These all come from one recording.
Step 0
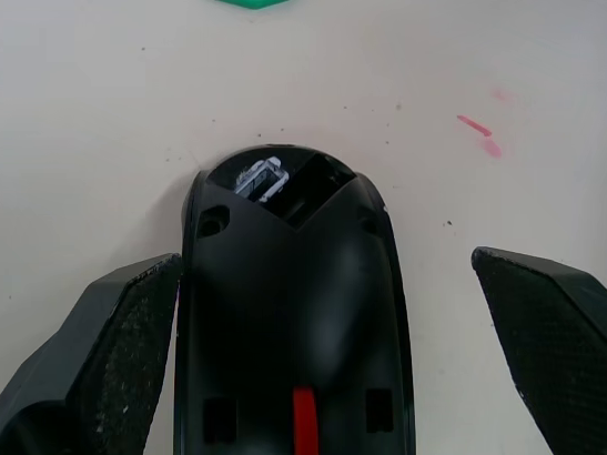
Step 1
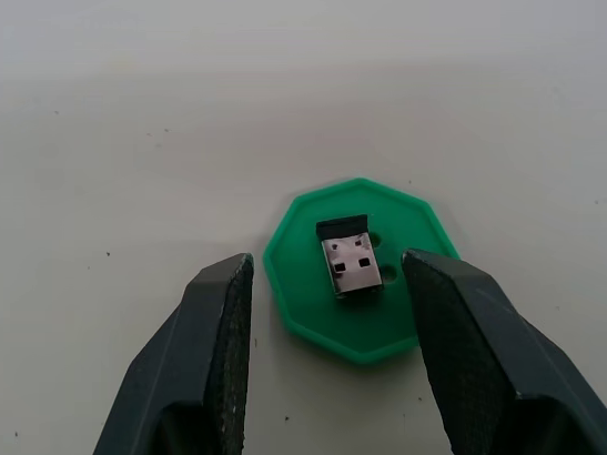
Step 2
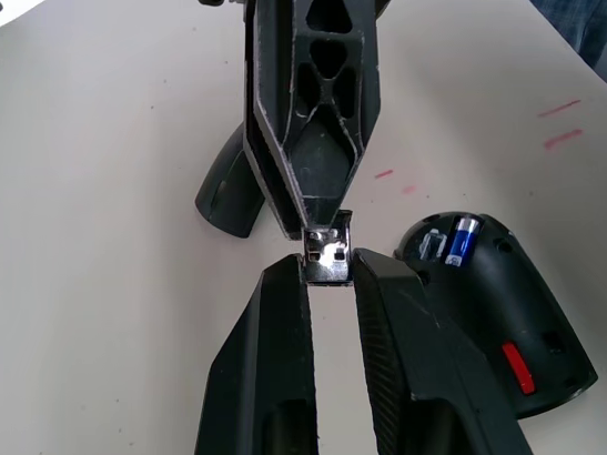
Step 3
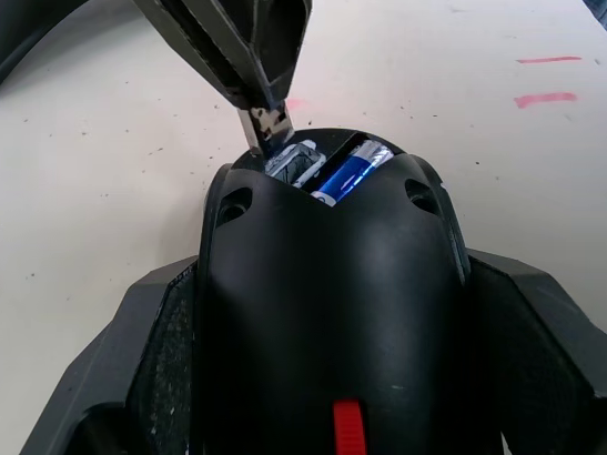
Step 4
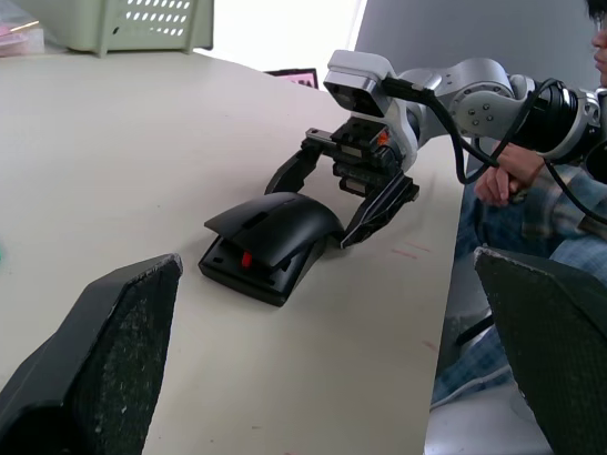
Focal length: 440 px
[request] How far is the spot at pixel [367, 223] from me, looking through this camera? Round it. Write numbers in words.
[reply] thirty centimetres
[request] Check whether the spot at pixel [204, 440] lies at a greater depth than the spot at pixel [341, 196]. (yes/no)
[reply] no
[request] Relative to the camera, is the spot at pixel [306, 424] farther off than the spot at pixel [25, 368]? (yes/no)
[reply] yes
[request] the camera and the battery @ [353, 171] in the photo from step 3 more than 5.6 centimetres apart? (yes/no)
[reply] yes
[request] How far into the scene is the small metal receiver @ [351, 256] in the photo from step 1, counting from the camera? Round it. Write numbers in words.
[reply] eleven centimetres
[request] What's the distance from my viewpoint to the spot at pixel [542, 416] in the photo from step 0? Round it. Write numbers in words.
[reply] eight centimetres
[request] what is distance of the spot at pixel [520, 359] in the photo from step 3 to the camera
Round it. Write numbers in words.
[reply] seven centimetres
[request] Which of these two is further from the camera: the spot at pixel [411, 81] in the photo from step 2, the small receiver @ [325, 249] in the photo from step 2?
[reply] the spot at pixel [411, 81] in the photo from step 2
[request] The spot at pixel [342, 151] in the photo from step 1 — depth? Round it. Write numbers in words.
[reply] fourteen centimetres
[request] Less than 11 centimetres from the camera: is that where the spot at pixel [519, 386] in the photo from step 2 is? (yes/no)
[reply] no
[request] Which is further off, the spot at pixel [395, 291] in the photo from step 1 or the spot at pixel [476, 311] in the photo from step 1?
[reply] the spot at pixel [395, 291] in the photo from step 1
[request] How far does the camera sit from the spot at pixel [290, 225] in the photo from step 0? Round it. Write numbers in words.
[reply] twelve centimetres
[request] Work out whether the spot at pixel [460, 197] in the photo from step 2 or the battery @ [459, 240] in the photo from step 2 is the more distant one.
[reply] the spot at pixel [460, 197] in the photo from step 2
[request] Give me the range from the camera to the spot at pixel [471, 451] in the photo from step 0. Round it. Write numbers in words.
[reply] eleven centimetres
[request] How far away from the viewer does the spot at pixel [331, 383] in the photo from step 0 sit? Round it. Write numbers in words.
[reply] ten centimetres
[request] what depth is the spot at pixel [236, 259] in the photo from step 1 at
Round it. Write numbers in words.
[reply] nine centimetres
